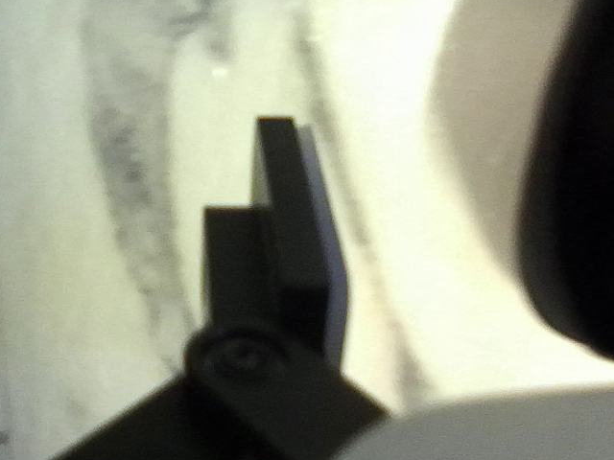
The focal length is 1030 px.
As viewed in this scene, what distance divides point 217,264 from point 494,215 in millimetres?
114

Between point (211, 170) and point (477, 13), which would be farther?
point (211, 170)

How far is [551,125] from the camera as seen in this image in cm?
20.7

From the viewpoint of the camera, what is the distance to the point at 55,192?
217 millimetres

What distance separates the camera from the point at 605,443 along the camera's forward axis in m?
0.077

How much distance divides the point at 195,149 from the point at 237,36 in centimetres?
2.7

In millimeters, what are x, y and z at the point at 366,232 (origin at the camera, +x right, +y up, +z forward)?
(12, 0, 228)

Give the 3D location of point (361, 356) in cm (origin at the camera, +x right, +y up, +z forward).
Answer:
(1.2, -3.0, 25.2)

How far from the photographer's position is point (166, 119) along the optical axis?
0.679 feet

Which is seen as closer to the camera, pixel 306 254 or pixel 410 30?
pixel 306 254

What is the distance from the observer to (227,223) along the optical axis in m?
0.130

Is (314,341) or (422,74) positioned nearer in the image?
(314,341)

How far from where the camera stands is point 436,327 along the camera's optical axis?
0.810ft

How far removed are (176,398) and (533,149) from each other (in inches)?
5.01

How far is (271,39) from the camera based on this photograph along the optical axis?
196 mm

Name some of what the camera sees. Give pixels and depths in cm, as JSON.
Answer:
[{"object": "table", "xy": [375, 30], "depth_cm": 19.7}]

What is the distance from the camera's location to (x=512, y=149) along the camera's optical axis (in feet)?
0.708
